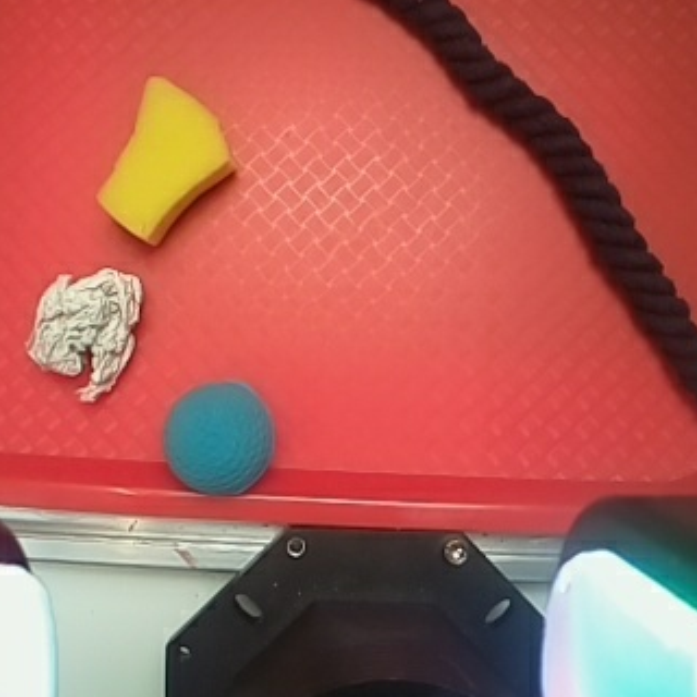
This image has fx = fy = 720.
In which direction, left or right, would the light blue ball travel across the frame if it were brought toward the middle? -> Right.
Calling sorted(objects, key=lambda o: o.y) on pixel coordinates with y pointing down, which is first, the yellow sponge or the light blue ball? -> The yellow sponge.
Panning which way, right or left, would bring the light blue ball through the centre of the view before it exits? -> Left.
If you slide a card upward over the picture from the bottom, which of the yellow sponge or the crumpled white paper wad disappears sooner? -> The crumpled white paper wad.
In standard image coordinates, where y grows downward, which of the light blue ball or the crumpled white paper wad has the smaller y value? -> The crumpled white paper wad.
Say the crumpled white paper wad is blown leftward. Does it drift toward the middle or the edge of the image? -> The edge.
